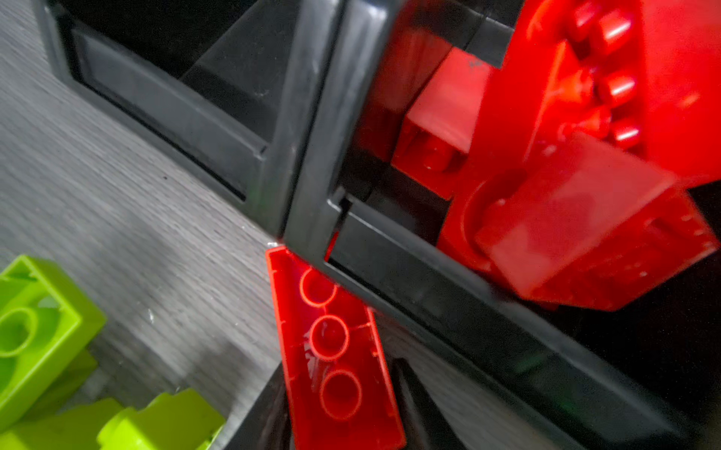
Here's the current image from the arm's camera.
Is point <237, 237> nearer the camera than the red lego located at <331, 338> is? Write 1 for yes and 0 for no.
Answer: 0
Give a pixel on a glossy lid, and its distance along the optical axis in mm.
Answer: not visible
